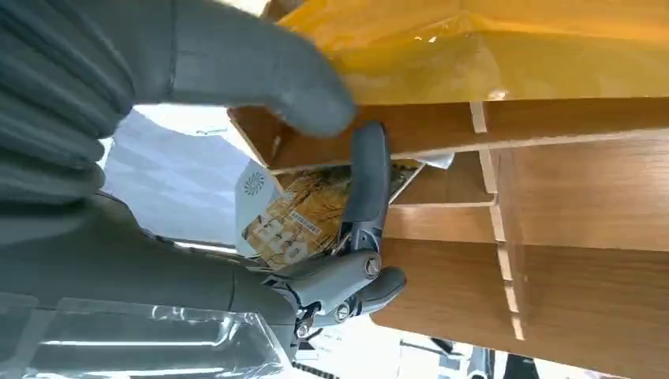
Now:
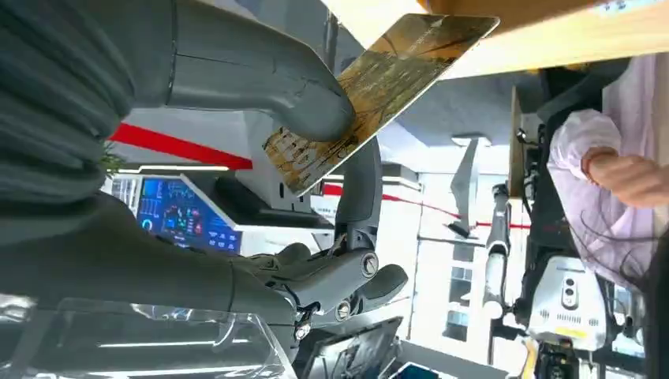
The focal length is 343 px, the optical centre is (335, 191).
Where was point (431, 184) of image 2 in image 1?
hidden
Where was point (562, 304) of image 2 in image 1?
out of view
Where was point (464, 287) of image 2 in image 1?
out of view
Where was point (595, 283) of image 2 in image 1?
out of view
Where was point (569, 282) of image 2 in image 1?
out of view
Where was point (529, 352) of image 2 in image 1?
out of view
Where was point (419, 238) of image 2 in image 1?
[402, 344]
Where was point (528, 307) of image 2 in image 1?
out of view
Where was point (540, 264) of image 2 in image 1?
out of view
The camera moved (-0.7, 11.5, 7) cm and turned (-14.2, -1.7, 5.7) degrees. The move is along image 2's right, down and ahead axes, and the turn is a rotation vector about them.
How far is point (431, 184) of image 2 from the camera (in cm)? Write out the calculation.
Match in image 1: hidden, so can't triangulate
Depth ≈ 581.1 cm
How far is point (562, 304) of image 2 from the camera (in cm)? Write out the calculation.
Match in image 1: out of view, so can't triangulate
Depth ≈ 142.7 cm
